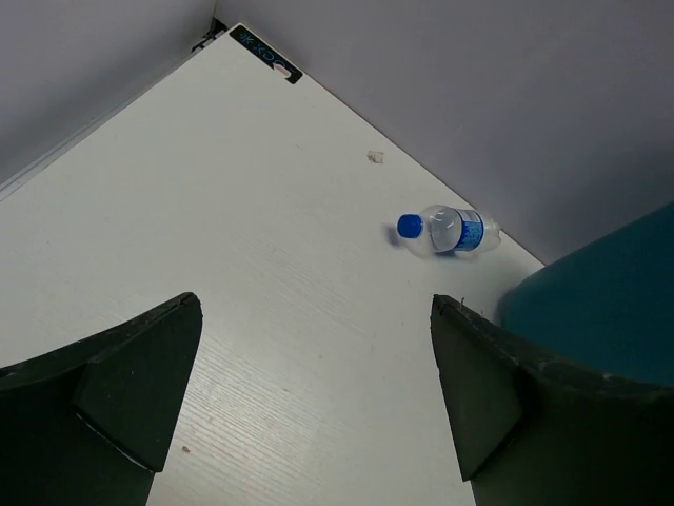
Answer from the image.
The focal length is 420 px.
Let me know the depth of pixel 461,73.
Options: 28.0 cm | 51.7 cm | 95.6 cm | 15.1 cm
51.7 cm
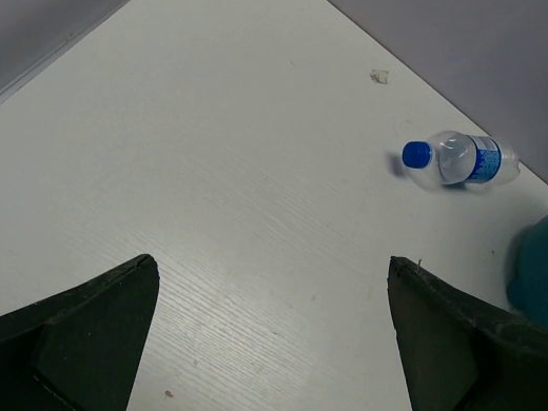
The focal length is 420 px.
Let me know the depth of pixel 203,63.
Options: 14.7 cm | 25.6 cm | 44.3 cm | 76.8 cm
44.3 cm
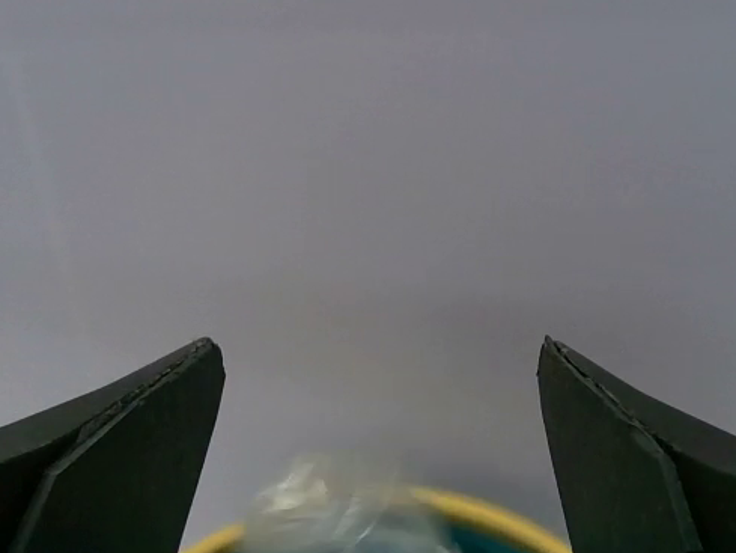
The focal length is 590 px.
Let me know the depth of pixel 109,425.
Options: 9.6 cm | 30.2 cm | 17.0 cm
9.6 cm
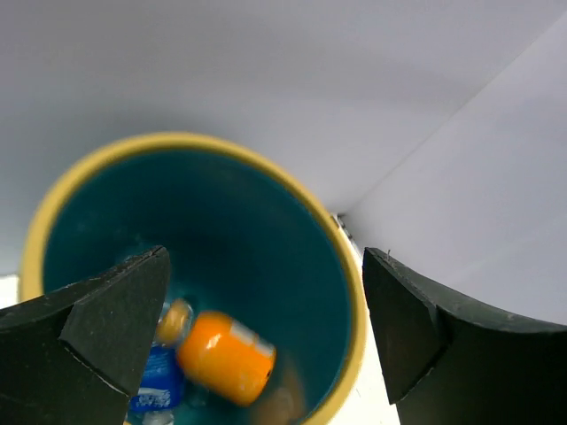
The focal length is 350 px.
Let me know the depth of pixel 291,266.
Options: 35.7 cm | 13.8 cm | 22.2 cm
35.7 cm
